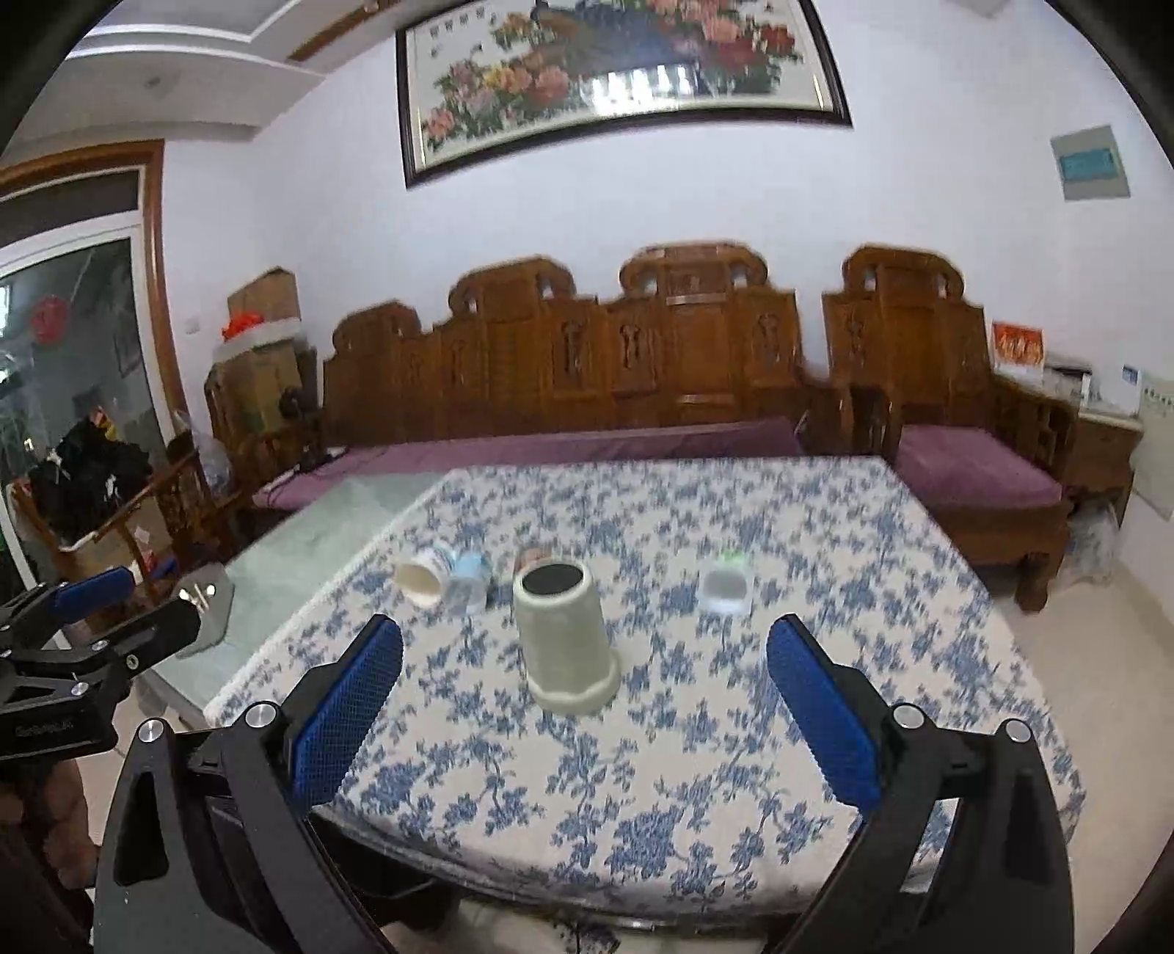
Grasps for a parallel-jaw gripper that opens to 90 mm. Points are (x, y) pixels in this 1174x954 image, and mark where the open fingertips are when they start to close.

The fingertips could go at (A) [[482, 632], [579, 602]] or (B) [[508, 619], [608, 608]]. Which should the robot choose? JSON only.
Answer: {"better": "B", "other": "finger_hits_object"}

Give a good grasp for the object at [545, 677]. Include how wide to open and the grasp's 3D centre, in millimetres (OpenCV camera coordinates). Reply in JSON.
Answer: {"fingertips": [[507, 622], [608, 602]], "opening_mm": 90, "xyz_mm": [-23, 102, 381]}

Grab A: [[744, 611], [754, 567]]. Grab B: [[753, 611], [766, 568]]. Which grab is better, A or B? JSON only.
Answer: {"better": "A", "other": "slips"}

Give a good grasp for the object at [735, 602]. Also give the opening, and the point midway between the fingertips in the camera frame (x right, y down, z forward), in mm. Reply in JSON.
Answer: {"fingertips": [[693, 586], [760, 589]], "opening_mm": 80, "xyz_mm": [166, 108, 502]}

